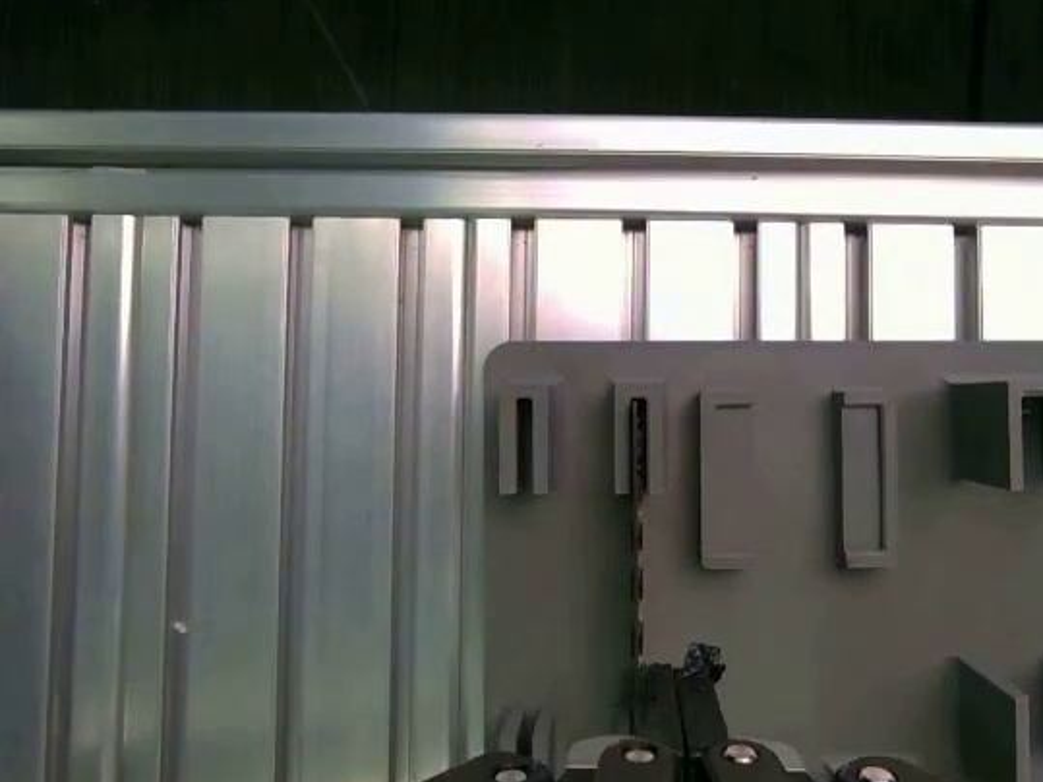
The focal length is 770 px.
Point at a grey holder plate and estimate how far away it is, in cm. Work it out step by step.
Position in the image: (823, 546)
Edge pixels: (810, 345), (810, 759)
Span in the image = 759 − 345 = 414 px
True span ≈ 14.2 cm
Distance from the camera = focal length × true span / span in the image = 770 × 14.2 / 414 = 26.4 cm
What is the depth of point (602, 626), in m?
0.26
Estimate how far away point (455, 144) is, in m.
0.27
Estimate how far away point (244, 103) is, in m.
1.09
